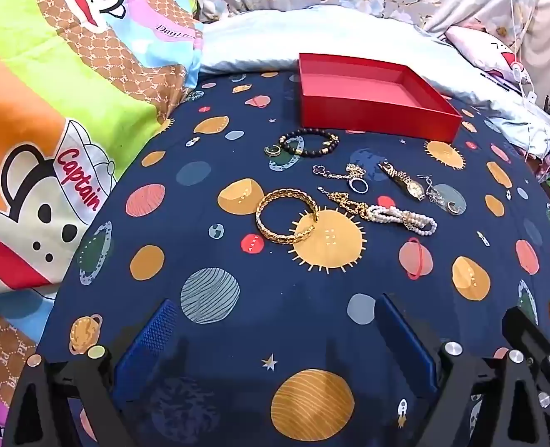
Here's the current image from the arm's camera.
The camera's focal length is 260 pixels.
Q1. Could you check which is nearer to the camera, the navy planet-print sheet at 273,285 or the gold watch at 404,182?
A) the gold watch
B) the navy planet-print sheet
A1. B

Q2. Could you check which is nearer to the camera, point 223,314 or point 133,389?
A) point 133,389
B) point 223,314
A2. A

Q3. Could you check which is nearer to the camera, point 221,372 or point 153,163?
A) point 153,163
B) point 221,372
A3. B

Q4. Could you check which is nearer to the camera, point 409,23 or point 311,261?
A) point 311,261
B) point 409,23
A4. A

Q5. How far does point 388,194 lie from the point of view of this shot?
A) 24.9 cm
B) 35.9 cm
C) 51.9 cm
D) 74.9 cm
A5. A

Q6. What's the straight distance from the gold watch at 404,182 over to the navy planet-print sheet at 273,285?
A) 33.2 cm
B) 17.8 cm
C) 62.0 cm
A6. B

